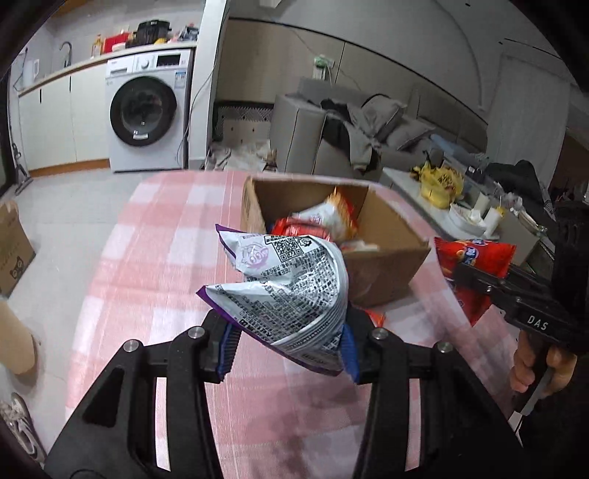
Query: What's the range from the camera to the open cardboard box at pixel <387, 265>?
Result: Looks like 276 millimeters.
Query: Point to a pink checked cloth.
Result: <155, 258>
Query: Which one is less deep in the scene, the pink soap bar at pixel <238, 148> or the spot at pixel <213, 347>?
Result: There isn't a pink soap bar in this view.
